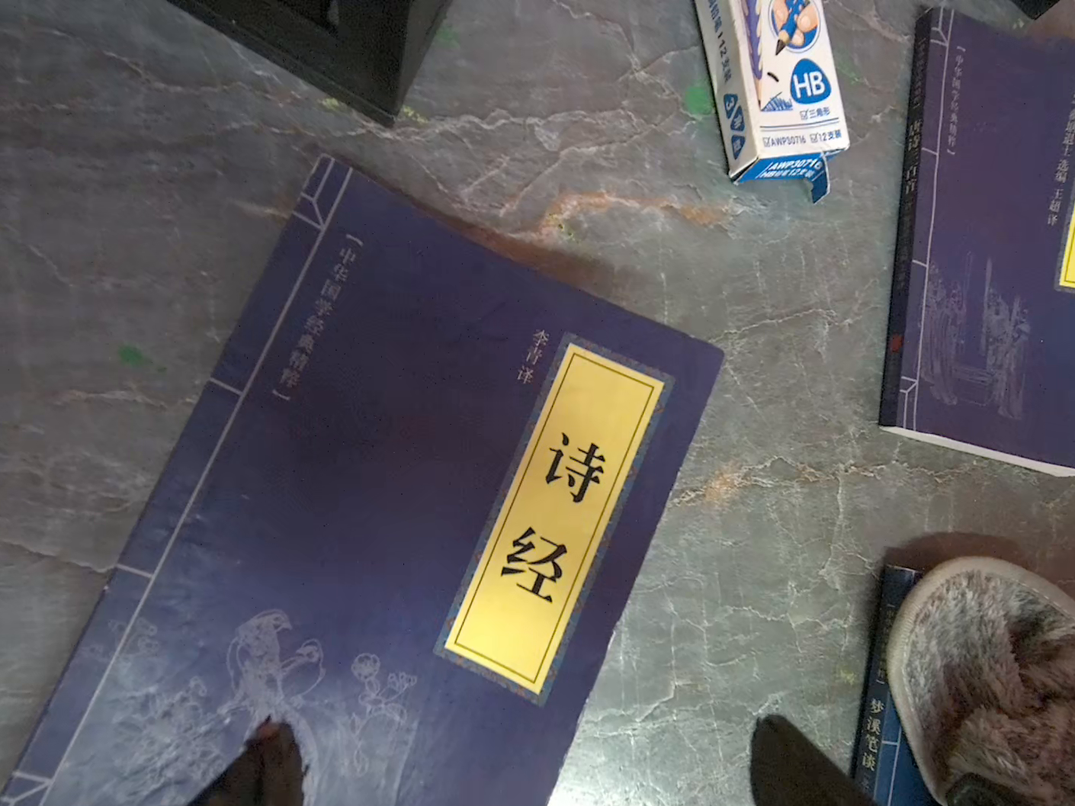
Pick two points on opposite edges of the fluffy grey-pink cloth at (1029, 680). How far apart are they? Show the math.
Actual size ≈ 9.0 cm
Edges: (1002, 785), (1055, 585)
Size in pixels = √((1055 − 1002)² + (785 − 585)²) = 207 px
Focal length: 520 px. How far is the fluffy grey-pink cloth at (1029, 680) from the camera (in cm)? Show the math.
Distance from the camera = focal length × actual size ÷ size in pixels = 520 × 9.0 ÷ 207 = 22.6 cm
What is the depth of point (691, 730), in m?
0.20
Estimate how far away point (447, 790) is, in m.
0.14
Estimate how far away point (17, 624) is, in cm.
13.1
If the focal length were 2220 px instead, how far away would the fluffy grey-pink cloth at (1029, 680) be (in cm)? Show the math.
Distance from the camera = focal length × actual size ÷ size in pixels = 2220 × 9.0 ÷ 207 = 96.5 cm
